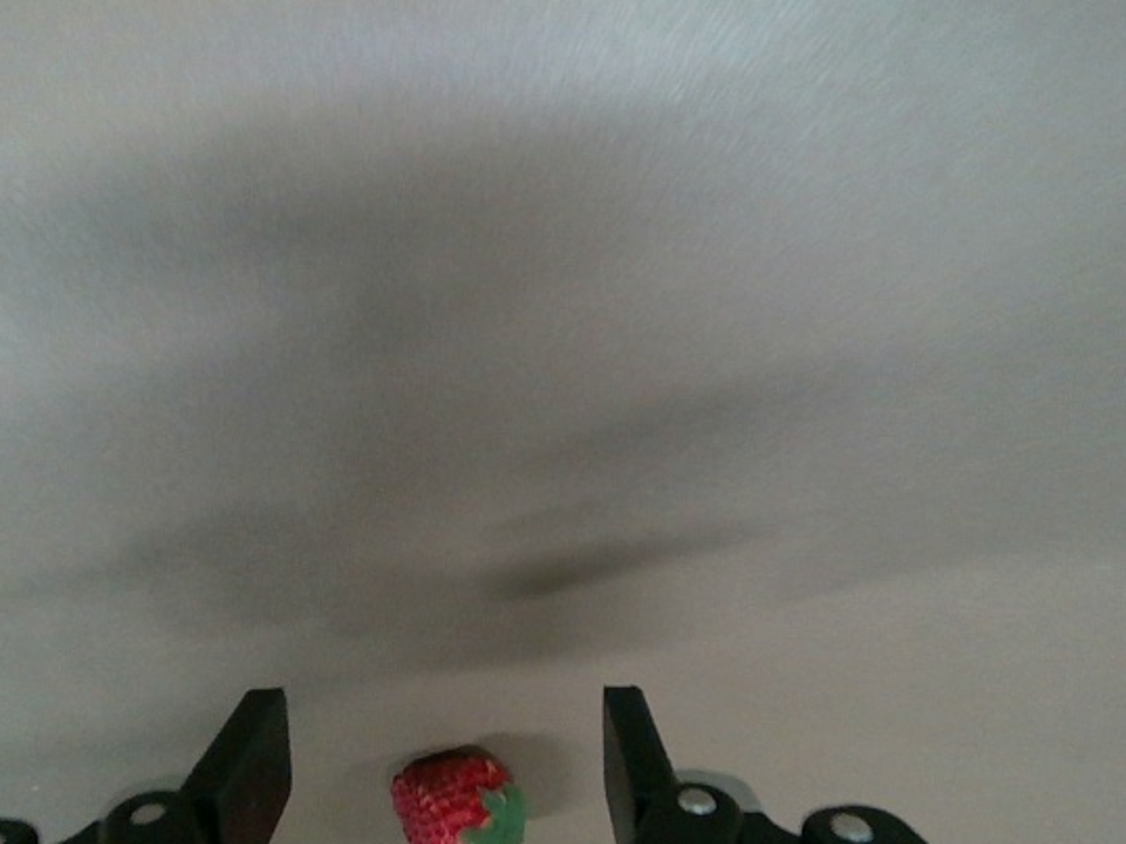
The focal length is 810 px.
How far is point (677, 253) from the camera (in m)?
0.173
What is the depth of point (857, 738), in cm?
21.6
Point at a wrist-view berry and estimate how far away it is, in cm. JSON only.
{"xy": [458, 822], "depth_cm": 21.1}
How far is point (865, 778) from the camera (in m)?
0.220
